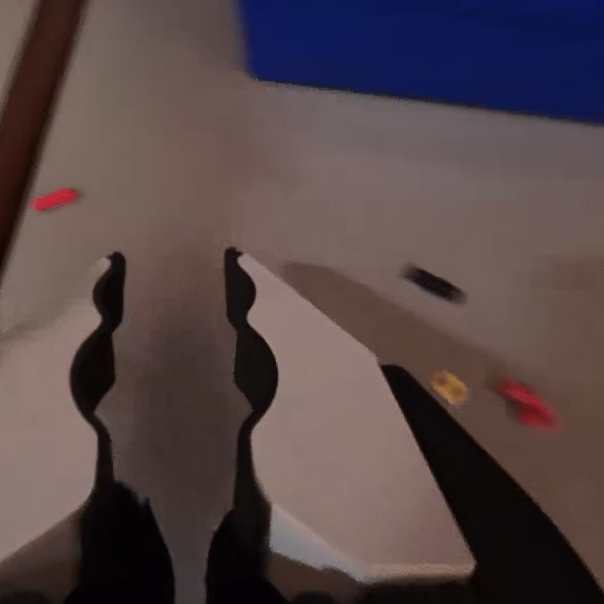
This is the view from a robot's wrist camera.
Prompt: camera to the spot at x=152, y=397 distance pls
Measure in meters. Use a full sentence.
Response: Looking through the camera, the spot at x=152, y=397 is about 0.179 meters away.

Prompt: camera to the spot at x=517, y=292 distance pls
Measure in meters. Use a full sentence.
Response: Looking through the camera, the spot at x=517, y=292 is about 0.200 meters away.

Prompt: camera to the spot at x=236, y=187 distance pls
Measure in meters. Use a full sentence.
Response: Looking through the camera, the spot at x=236, y=187 is about 0.197 meters away.

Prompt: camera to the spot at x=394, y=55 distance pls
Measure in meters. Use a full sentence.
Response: Looking through the camera, the spot at x=394, y=55 is about 0.184 meters away.

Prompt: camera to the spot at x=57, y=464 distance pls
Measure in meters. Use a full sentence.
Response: Looking through the camera, the spot at x=57, y=464 is about 0.070 meters away.

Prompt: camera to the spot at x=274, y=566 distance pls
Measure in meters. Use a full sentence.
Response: Looking through the camera, the spot at x=274, y=566 is about 0.074 meters away.

